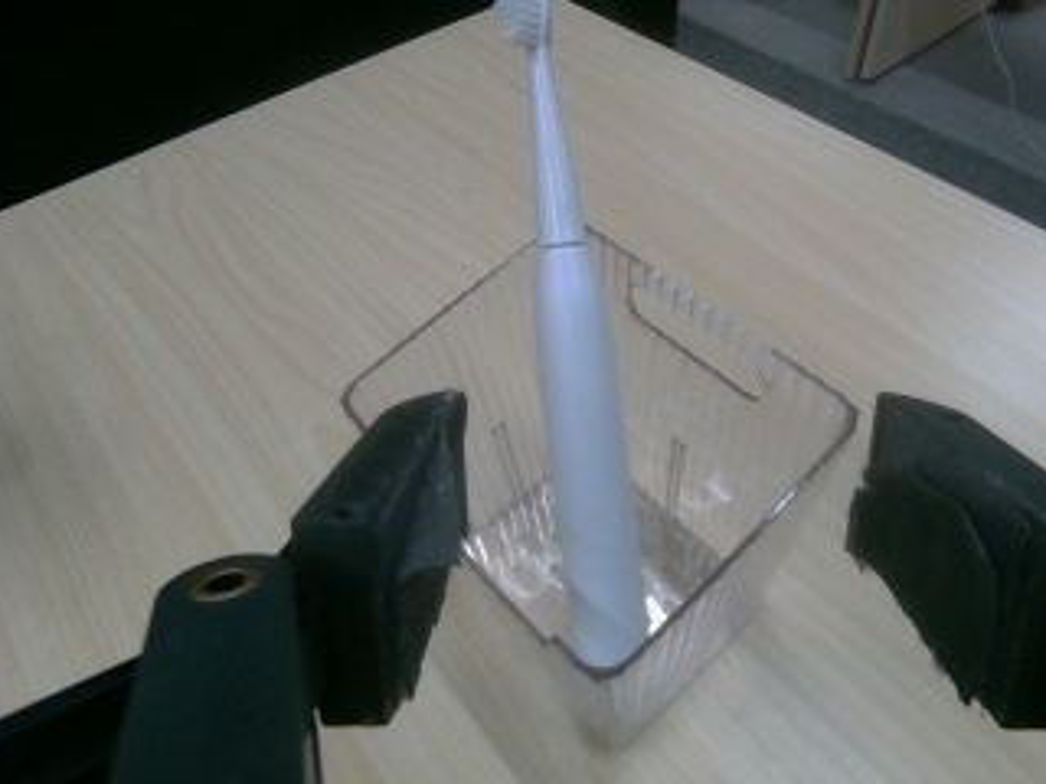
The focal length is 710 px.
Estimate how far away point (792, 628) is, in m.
0.258
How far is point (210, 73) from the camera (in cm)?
52.0
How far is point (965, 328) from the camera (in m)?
0.345
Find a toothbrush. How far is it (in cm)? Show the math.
Location: (580, 380)
Edges: (536, 335), (611, 326)
Apparent span = √((611 - 536)² + (335 - 326)²) = 76 px
Actual span ≈ 2.2 cm
Depth = focal length × actual span / apparent span = 710 × 2.2 / 76 = 20.6 cm
